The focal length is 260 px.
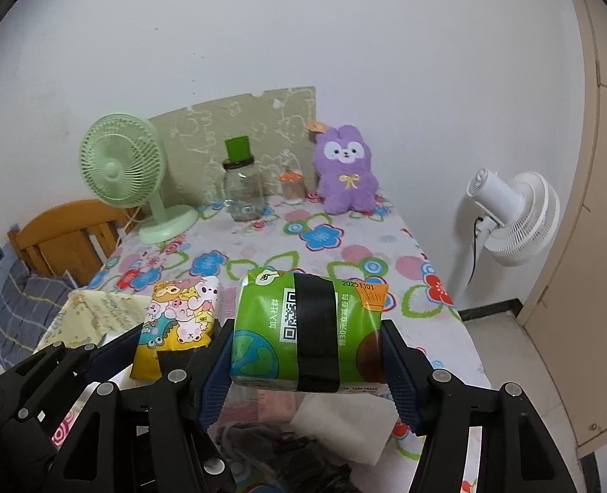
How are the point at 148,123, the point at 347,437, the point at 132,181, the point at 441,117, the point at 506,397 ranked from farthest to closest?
the point at 441,117 > the point at 132,181 > the point at 148,123 > the point at 347,437 > the point at 506,397

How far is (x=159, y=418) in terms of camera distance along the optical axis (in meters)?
0.052

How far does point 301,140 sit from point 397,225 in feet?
1.049

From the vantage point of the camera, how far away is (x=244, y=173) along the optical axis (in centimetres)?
52.4

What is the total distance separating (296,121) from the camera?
0.594 meters

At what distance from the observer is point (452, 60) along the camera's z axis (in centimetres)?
47.3

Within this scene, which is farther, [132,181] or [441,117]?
[441,117]

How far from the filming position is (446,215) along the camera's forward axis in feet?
2.431

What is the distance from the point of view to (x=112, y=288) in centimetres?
42.1

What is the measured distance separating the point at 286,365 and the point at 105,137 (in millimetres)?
538

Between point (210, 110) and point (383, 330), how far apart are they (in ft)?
2.151

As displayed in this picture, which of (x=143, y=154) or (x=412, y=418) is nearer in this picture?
(x=412, y=418)

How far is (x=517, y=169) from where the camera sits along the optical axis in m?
0.633

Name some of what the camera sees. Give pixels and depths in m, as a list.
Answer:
- green tissue pack (307, 332): 0.102 m
- white cloth (345, 429): 0.187 m

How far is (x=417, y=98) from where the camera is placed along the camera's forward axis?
1.798 ft

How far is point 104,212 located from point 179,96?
17.18 inches

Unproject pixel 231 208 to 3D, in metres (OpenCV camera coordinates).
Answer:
(-0.162, -0.085, 0.564)

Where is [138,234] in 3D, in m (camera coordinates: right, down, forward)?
(-0.429, -0.036, 0.580)
